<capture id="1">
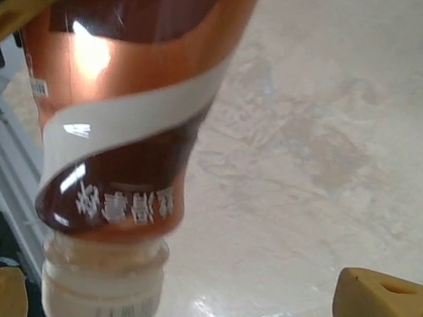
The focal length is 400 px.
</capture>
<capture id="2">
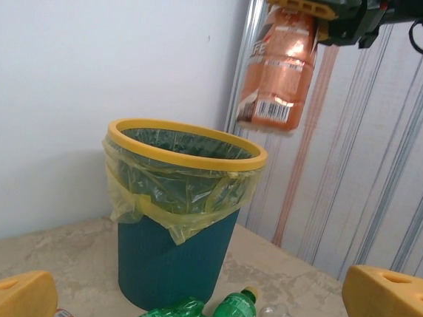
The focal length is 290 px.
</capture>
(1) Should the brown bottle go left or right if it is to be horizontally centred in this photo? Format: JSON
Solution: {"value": "left"}
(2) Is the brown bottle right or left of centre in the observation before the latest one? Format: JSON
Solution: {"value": "left"}
